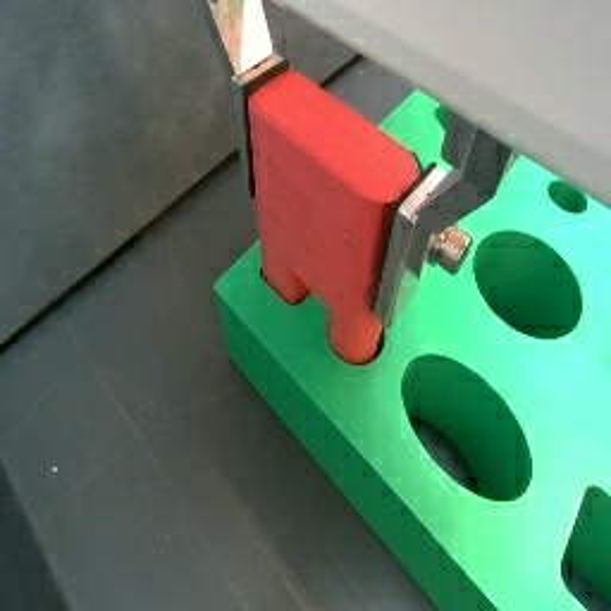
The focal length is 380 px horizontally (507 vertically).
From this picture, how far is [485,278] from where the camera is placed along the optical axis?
22.0 centimetres

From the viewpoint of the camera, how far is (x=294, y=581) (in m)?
0.17

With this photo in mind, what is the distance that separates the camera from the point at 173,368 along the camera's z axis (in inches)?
8.46

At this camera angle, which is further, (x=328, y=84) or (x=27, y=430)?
(x=328, y=84)

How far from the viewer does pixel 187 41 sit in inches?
10.54

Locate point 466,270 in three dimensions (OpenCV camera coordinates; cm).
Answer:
(8.4, -1.4, 18.6)

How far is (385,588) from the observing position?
16.6 cm

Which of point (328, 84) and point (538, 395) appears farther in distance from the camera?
point (328, 84)

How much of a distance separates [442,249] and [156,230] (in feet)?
0.69

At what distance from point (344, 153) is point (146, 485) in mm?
152

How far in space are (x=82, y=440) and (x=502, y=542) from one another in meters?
0.20

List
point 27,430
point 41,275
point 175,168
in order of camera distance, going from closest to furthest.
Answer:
point 27,430
point 41,275
point 175,168

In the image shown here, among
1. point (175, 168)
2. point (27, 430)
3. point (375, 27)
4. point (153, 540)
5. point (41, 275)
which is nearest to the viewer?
point (375, 27)

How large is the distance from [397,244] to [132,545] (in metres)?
0.16

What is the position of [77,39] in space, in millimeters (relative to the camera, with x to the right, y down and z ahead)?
(-137, -125, 229)

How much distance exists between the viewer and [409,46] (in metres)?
0.07

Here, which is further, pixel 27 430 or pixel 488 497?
pixel 27 430

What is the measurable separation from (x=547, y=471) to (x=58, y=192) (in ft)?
0.91

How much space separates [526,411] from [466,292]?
4.8cm

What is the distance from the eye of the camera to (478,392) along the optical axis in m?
0.17

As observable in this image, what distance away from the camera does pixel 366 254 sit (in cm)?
12.5

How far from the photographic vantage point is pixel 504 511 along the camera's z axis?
5.32 inches

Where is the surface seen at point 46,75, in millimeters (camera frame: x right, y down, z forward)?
(-150, -104, 221)
